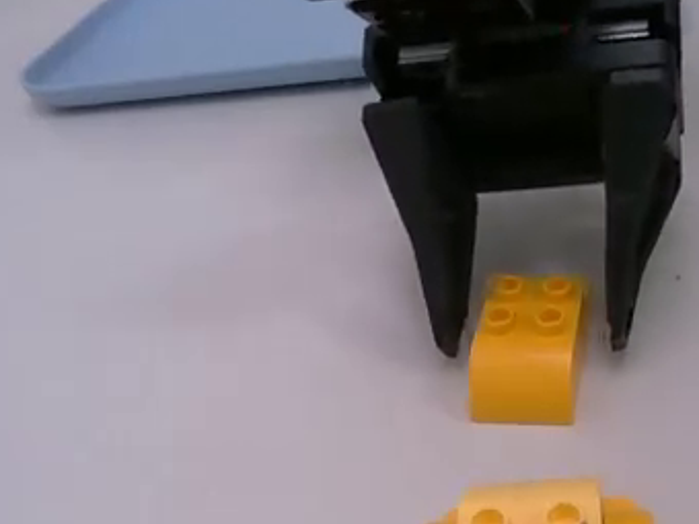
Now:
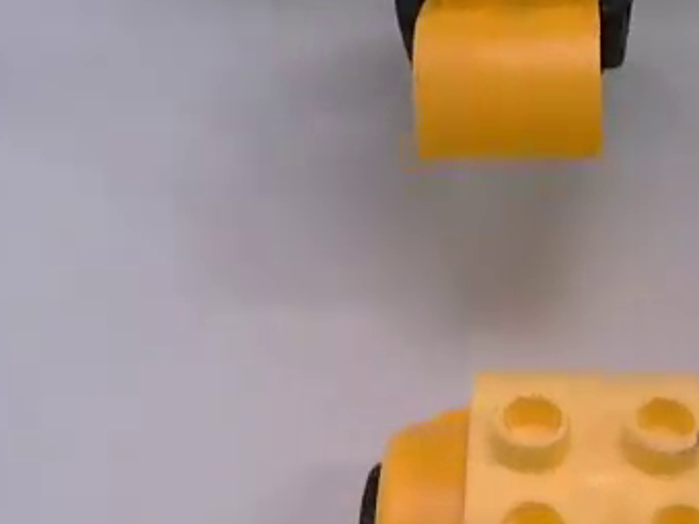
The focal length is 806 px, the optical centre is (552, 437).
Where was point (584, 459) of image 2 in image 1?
out of view
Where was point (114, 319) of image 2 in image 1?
[246, 454]
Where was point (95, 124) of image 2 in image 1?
[217, 303]
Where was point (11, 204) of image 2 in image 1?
[171, 374]
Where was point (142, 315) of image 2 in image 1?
[264, 449]
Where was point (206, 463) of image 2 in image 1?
out of view
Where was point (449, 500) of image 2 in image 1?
out of view
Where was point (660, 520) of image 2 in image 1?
out of view
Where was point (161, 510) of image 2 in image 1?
out of view
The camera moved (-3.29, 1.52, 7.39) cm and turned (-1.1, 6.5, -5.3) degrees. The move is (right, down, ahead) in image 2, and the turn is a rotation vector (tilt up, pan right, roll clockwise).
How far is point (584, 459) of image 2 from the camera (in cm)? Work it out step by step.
Match in image 1: out of view, so can't triangulate
Estimated depth ~ 9.8 cm
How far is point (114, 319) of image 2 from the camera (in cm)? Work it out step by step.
Match in image 1: (246, 454)
Lens distortion: small
Corrected for the turn = (246, 454) rotated by (1.1, -6.5, 5.3) degrees = (137, 405)
Parallax in y = 405 - 319 = 86 px
Pixels from centre = 405 - 437 = -32 px
Depth = (focal length * move down - pixels from centre * move ahead) / parallax = (806 * 1.52 - (-32) * 7.39) / 86 = (1225.12 - (-236.48)) / 86 = 1461.6 / 86 = 17.0 cm
